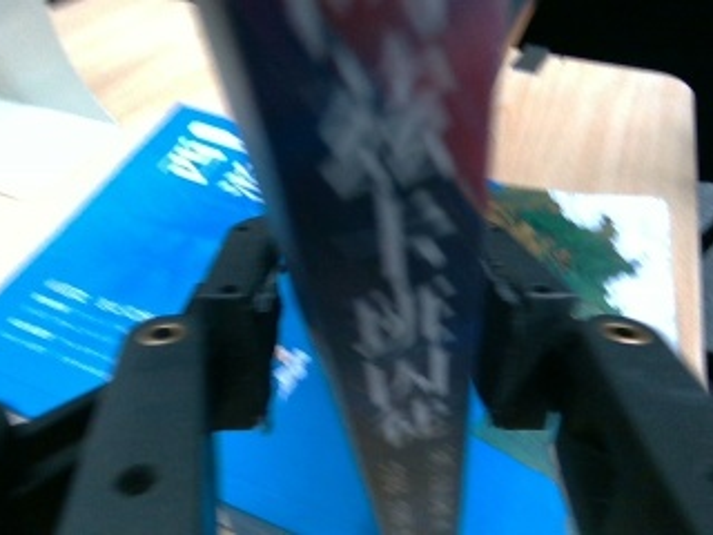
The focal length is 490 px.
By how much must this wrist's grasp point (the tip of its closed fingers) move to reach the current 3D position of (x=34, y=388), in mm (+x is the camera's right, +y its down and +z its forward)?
(-112, 39, 44)

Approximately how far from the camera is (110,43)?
42.7cm

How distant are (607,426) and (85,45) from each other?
50.8 cm

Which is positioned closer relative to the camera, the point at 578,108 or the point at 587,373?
the point at 587,373

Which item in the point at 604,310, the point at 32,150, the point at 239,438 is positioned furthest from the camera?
the point at 32,150

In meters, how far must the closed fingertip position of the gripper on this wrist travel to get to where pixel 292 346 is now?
0.07

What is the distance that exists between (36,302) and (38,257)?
2.4cm

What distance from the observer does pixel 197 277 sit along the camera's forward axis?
18.8 cm

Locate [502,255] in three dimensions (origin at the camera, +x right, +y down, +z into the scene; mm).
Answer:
(27, -2, 90)

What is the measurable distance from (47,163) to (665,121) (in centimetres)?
40.6

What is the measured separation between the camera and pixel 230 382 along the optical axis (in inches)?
3.25

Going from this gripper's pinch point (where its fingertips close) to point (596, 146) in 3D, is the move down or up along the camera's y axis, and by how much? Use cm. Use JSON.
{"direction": "up", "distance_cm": 7.9}

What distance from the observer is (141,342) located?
7.1 centimetres

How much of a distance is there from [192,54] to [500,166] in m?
0.28

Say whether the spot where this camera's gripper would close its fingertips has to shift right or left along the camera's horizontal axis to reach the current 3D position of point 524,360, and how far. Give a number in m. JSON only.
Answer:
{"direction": "right", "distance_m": 0.024}

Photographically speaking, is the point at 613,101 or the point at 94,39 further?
the point at 94,39

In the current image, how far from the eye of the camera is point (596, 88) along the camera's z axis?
366mm

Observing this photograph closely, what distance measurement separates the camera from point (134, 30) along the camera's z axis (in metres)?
0.45

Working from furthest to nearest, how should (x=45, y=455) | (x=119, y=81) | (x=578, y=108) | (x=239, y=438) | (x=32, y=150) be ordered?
(x=119, y=81) → (x=578, y=108) → (x=32, y=150) → (x=239, y=438) → (x=45, y=455)

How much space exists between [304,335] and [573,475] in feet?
0.36

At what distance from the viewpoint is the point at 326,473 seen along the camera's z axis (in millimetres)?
141

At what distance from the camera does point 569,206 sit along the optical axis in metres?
0.22

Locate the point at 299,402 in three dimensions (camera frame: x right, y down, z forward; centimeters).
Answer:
(-1.8, 4.3, 15.5)

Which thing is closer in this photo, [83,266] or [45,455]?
[45,455]

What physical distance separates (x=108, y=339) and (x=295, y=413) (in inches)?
2.94

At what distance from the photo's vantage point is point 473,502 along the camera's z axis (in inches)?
5.59

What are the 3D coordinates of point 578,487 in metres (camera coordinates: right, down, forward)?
(0.032, 0.032, 0.072)
